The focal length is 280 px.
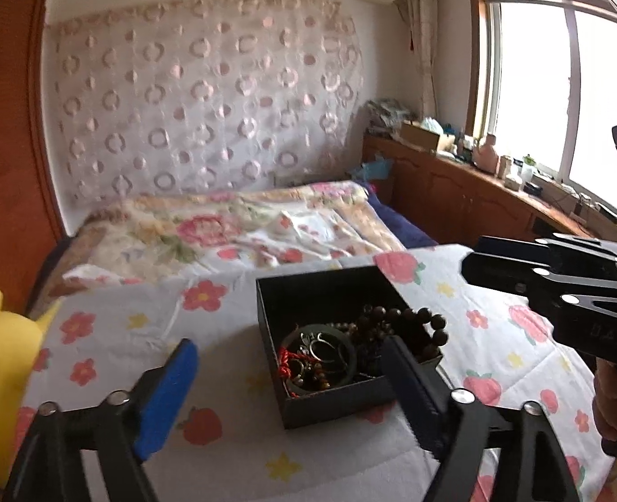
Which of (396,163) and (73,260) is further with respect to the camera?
(396,163)

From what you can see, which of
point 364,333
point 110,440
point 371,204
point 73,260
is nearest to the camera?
point 110,440

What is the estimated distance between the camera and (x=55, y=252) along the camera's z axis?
749 mm

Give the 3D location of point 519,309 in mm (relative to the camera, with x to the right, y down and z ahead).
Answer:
(321, 81, 322)

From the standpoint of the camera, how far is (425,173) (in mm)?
1624

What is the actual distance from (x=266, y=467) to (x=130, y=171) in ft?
6.773

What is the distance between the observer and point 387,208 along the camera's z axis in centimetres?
126.2

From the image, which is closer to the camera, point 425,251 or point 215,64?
point 425,251

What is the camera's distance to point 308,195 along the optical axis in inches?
52.94

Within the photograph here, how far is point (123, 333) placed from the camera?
0.244 meters

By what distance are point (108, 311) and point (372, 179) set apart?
1.811 meters

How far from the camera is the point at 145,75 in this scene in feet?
4.392

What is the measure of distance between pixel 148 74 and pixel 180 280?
71.95 inches

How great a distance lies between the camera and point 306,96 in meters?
1.826

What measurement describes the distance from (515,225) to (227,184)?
1.899 meters

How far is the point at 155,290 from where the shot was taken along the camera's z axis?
0.309 meters

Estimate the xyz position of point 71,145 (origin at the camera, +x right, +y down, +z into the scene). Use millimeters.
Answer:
(-1662, -793, 1321)

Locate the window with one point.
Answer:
(561, 92)

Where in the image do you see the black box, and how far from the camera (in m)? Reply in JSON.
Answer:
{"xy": [313, 303], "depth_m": 0.277}
